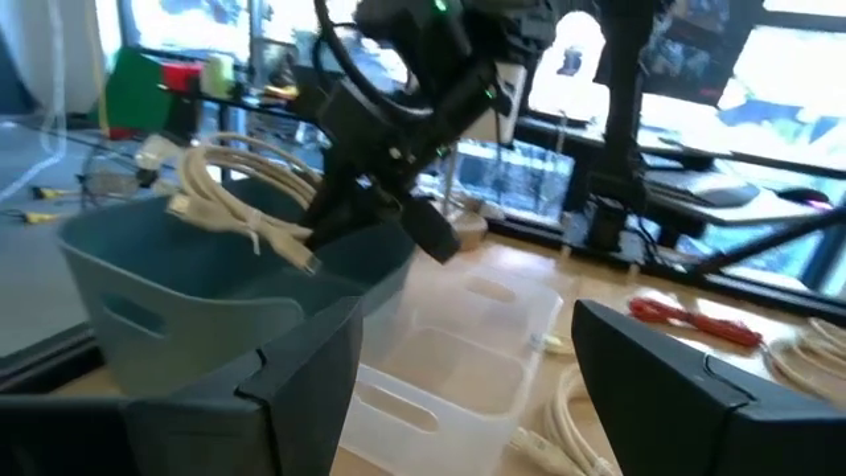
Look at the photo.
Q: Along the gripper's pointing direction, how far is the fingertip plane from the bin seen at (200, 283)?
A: Looks like 26.5cm.
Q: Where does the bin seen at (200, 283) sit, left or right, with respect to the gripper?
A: For the bin seen at (200, 283), it's left.
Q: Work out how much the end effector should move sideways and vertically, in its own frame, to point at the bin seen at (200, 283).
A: It's 22.4cm left and 11.8cm down.
